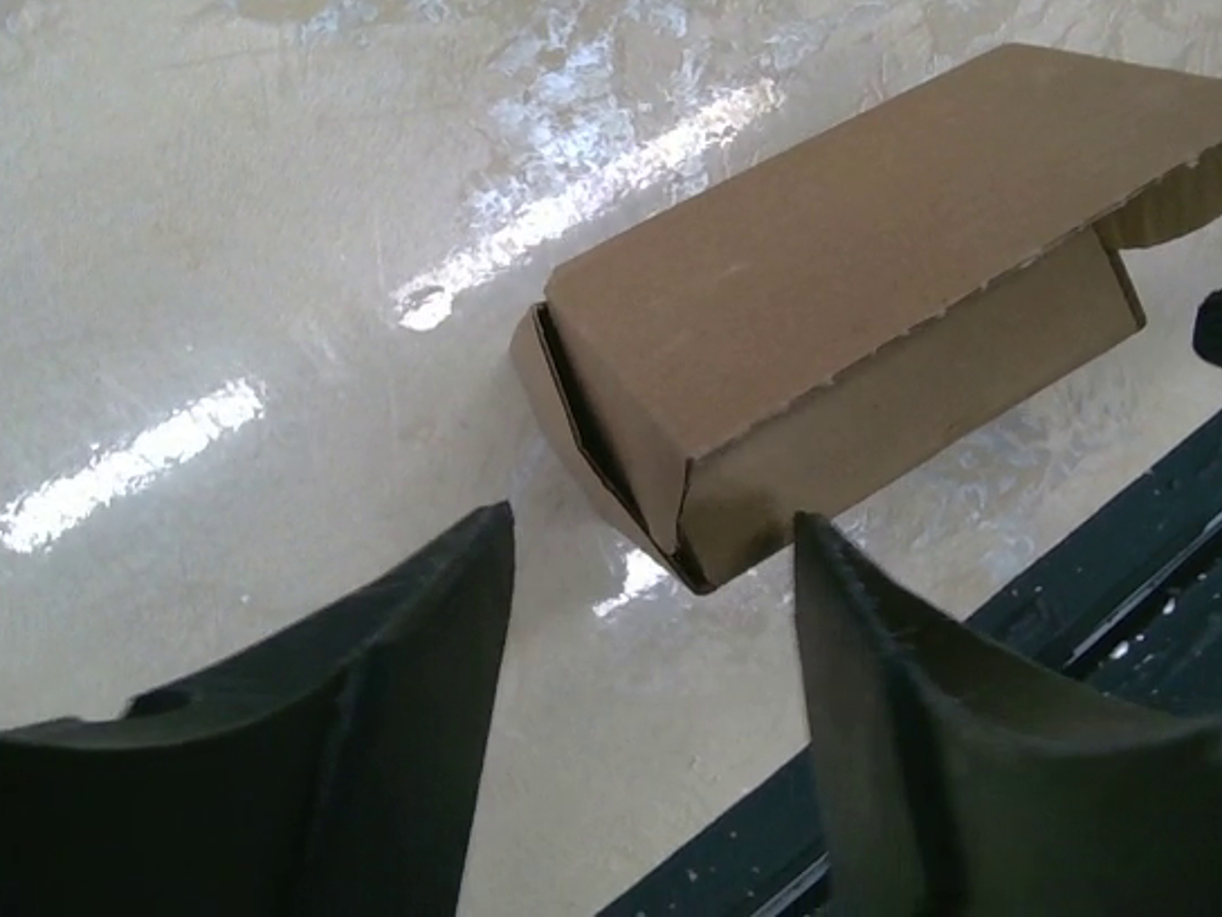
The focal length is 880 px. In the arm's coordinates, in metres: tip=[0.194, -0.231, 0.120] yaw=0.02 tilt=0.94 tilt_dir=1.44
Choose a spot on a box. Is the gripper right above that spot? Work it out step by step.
Box: pixel (865, 300)
Going straight down, the gripper lands at: (651, 529)
Offset right in the picture ≈ 0.025 m
Offset up in the picture ≈ 0.035 m
Picture right, in the arm's axes = (cos(yaw), sin(yaw)) = (cos(0.02), sin(0.02)) = (1.000, 0.020)
Picture up, in the arm's axes = (-sin(yaw), cos(yaw)) = (-0.020, 1.000)
Move = offset right × picture right + offset up × picture up = 0.025 × (1.000, 0.020) + 0.035 × (-0.020, 1.000) = (0.024, 0.036) m
Target = tip + move = (0.194, -0.231) + (0.024, 0.036) = (0.218, -0.195) m
Distance to move = √(0.024² + 0.036²) = 0.043 m
Lined up (within 0.02 m)? 0.043 ≥ 0.02, so no
